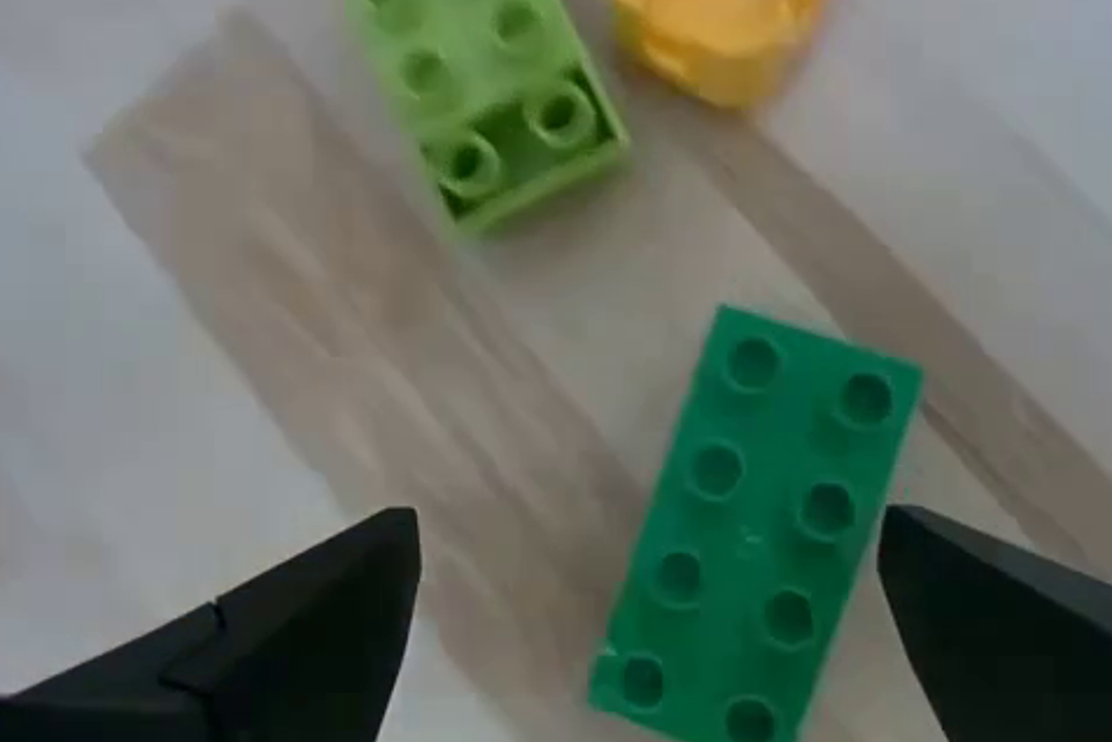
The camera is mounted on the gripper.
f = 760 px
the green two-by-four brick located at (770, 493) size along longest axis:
61 mm.
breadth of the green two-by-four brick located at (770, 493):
30 mm.
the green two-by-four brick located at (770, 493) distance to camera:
109 mm.
